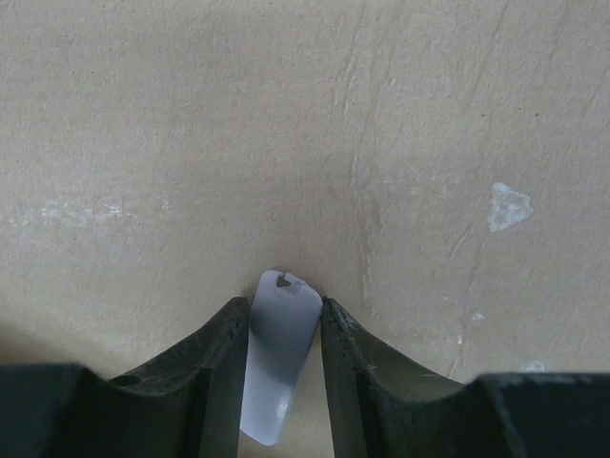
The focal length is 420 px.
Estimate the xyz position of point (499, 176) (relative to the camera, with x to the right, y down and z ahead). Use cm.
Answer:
(6.9, -1.8, 14.8)

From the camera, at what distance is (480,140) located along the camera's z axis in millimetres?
145

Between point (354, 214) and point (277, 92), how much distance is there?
0.049 metres

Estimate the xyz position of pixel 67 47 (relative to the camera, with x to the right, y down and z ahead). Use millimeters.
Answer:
(-78, -60, 133)

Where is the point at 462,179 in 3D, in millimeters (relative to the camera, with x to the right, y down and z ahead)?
(55, -17, 148)

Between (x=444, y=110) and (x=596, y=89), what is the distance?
5.2 cm

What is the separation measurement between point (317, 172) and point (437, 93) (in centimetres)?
4.8

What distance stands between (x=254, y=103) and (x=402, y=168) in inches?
2.18

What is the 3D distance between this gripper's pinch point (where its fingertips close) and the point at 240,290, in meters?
0.018

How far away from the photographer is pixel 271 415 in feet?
0.489

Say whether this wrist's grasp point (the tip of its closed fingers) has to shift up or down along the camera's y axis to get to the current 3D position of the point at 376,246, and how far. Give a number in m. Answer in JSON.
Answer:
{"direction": "up", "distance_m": 0.022}

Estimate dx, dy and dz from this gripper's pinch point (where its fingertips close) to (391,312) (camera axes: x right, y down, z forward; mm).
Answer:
(39, 3, 8)

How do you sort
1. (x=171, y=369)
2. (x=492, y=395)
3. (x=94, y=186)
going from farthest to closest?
1. (x=94, y=186)
2. (x=171, y=369)
3. (x=492, y=395)

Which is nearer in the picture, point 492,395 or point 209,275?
point 492,395

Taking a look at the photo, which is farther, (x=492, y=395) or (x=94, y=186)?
(x=94, y=186)

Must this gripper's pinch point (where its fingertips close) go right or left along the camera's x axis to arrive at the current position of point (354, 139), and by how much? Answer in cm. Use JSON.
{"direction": "right", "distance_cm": 2.4}

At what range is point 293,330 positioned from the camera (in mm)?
143

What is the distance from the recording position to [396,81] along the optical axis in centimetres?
14.0

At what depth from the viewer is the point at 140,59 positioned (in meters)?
0.135

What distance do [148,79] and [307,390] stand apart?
127mm

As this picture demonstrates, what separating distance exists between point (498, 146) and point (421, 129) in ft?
0.091

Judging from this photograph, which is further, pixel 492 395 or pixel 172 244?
pixel 172 244

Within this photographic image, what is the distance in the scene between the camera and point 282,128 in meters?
0.141

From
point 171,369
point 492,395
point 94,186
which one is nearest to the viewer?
point 492,395

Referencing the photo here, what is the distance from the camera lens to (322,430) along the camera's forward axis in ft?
0.537

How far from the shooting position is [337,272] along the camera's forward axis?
0.497 ft

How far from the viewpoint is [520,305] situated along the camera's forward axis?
0.158 meters
